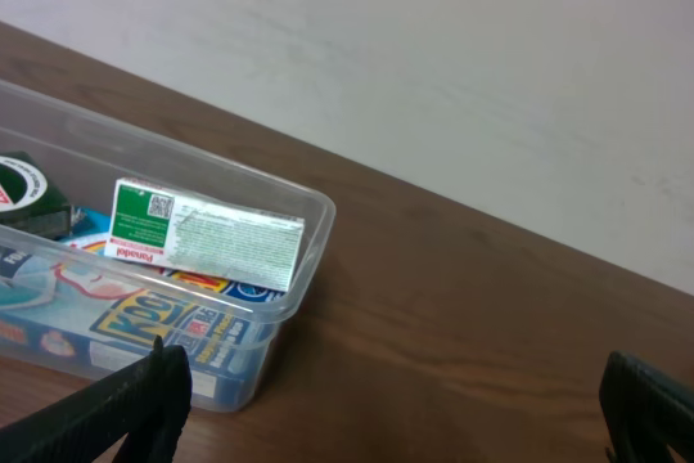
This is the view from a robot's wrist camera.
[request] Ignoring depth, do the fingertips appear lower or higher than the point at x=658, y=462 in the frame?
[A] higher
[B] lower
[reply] A
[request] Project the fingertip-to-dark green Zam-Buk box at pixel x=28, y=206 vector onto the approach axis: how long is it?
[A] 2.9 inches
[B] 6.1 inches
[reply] B
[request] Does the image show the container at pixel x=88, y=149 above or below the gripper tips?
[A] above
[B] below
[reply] A
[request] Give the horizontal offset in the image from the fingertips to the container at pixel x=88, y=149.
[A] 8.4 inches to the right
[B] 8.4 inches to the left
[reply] B
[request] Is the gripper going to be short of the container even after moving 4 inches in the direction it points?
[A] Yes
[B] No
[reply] A
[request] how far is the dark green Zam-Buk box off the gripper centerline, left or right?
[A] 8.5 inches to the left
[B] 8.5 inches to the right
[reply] A
